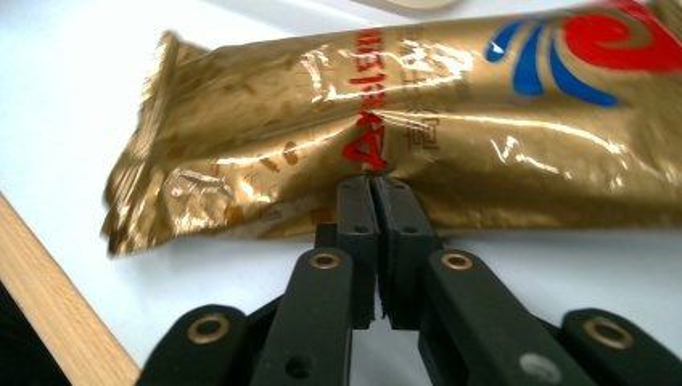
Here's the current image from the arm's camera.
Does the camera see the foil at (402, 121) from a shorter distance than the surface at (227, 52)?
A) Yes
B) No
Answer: A
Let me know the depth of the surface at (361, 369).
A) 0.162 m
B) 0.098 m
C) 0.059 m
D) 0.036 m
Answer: B
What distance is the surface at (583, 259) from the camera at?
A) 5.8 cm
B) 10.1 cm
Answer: B
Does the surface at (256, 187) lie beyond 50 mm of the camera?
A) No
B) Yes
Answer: B
